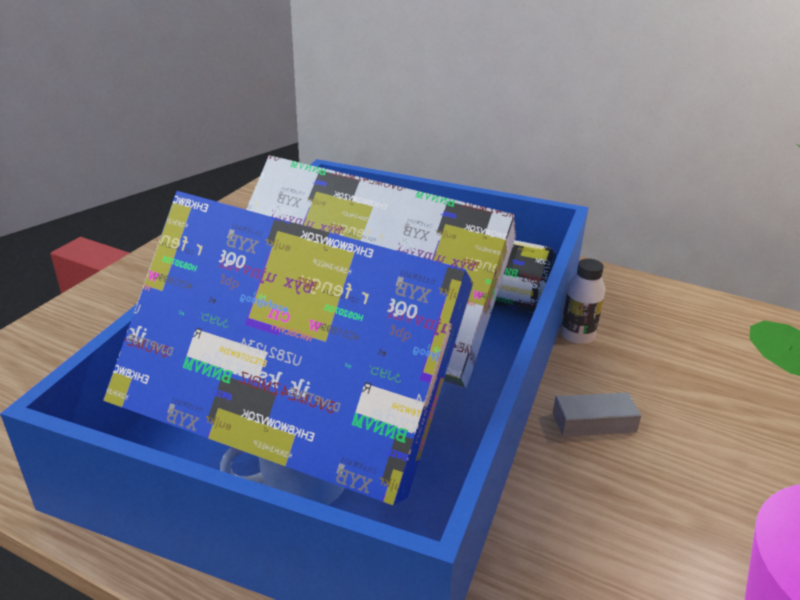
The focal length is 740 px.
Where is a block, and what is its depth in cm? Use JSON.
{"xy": [596, 414], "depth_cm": 77.7}
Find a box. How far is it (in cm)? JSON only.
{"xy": [292, 344], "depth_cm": 60.3}
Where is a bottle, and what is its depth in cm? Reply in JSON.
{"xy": [583, 302], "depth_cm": 89.2}
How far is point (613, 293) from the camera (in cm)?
102.5
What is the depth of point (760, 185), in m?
1.075
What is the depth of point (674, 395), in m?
0.846
